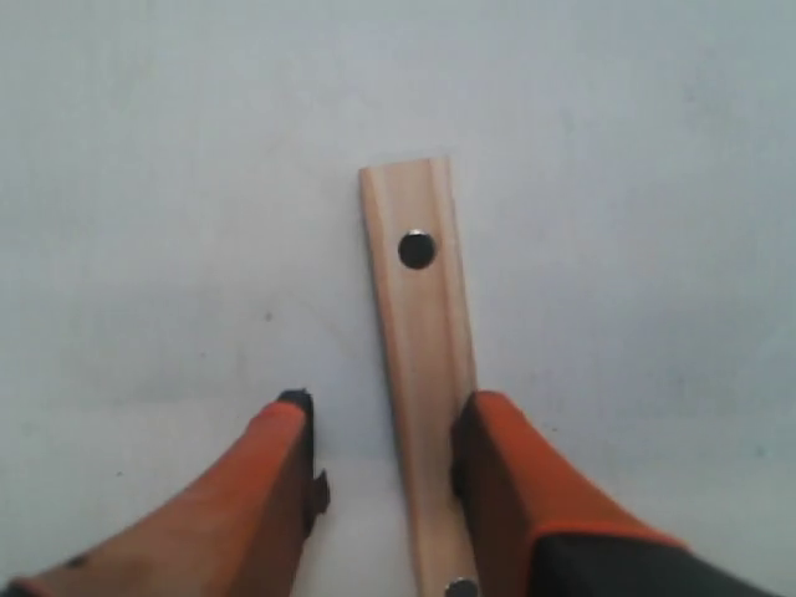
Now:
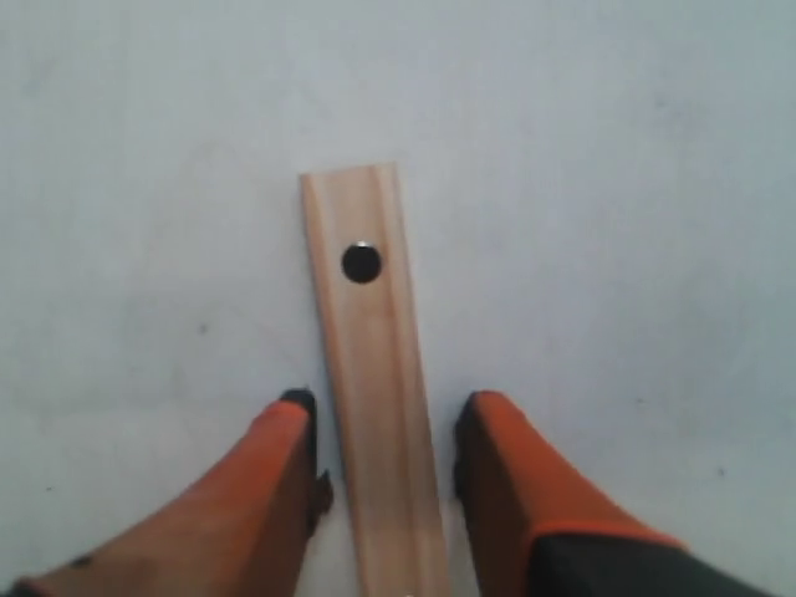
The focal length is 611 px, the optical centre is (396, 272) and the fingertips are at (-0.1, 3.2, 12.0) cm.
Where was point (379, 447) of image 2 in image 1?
[434, 431]
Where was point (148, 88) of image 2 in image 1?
[223, 94]
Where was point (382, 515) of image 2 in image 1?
[437, 499]
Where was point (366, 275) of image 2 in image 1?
[421, 261]
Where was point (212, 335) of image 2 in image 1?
[274, 324]
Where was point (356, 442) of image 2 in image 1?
[412, 425]
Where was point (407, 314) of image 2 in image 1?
[459, 298]
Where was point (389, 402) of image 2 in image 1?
[444, 384]
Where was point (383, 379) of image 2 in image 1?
[438, 362]
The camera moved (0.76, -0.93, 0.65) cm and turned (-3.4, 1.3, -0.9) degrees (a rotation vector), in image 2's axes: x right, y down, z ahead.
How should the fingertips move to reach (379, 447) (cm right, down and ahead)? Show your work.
In image 1: (434, 431)
Lens distortion: small
With the camera's turn undone = (434, 431) rotated by (3.4, -1.3, 0.9) degrees = (417, 393)
Shift in y = 393 - 447 = -54 px
Pixels from centre = 393 - 272 = 121 px
Depth = (focal length * move down - pixels from centre * move ahead) / shift = (611 * (-0.93) - 121 * 0.65) / (-54) = (-568.23 - 78.65) / (-54) = -646.88 / (-54) = 12.0 cm
Right of the camera = (x - centre x) * depth / focal length = (379 - 396) * 12.0 / 611 = -0.3 cm
Down from the camera = (y - centre y) * depth / focal length = (447 - 272) * 12.0 / 611 = 3.4 cm
Offset = (right, down, depth) - fingertips = (-0.3, 3.4, 12.0) - (-0.1, 3.2, 12.0) = (-0.2, 0.2, 0.0) cm
Would closing now pinch that exact spot? yes
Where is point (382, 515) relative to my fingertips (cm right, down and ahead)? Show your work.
In image 1: (437, 499)
Lens distortion: small
With the camera's turn undone = (437, 499) rotated by (3.4, -1.3, 0.9) degrees = (419, 459)
Shift in y = 459 - 515 = -56 px
Pixels from centre = 459 - 272 = 187 px
Depth = (focal length * move down - pixels from centre * move ahead) / shift = (611 * (-0.93) - 187 * 0.65) / (-56) = (-568.23 - 121.55) / (-56) = -689.78 / (-56) = 12.3 cm
Right of the camera = (x - centre x) * depth / focal length = (382 - 396) * 12.3 / 611 = -0.3 cm
Down from the camera = (y - centre y) * depth / focal length = (515 - 272) * 12.3 / 611 = 4.9 cm
Offset = (right, down, depth) - fingertips = (-0.3, 4.9, 12.3) - (-0.1, 3.2, 12.0) = (-0.2, 1.7, 0.3) cm
Would closing now pinch that exact spot? maybe
